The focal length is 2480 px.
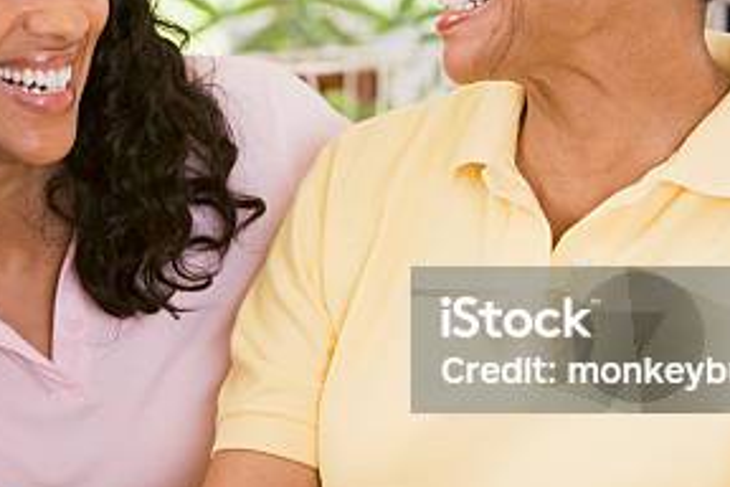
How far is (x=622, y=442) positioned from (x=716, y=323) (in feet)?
0.34

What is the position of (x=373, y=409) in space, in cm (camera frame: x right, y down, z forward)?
(1, 12, 179)

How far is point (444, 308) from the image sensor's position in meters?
1.79

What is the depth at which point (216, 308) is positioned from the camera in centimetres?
199

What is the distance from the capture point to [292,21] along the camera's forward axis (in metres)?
3.21

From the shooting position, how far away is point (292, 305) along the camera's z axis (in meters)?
1.84

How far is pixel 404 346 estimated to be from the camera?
1795 millimetres

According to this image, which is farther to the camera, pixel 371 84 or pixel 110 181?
pixel 371 84

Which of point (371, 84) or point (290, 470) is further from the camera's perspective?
point (371, 84)

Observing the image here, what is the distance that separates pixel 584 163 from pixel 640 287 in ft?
0.35

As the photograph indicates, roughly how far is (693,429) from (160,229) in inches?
18.5

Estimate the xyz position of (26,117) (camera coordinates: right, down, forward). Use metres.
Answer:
(-0.25, -0.09, 1.83)

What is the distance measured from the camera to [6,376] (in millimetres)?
1966

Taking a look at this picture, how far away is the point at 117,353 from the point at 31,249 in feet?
0.36

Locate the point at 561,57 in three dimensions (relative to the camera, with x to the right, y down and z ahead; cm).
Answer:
(14, -13, 177)

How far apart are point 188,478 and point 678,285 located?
1.51 feet

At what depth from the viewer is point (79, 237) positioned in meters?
1.97

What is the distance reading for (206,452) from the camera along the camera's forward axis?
6.53ft

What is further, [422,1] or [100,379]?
[422,1]

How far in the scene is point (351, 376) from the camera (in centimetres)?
180

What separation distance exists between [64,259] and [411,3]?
136cm
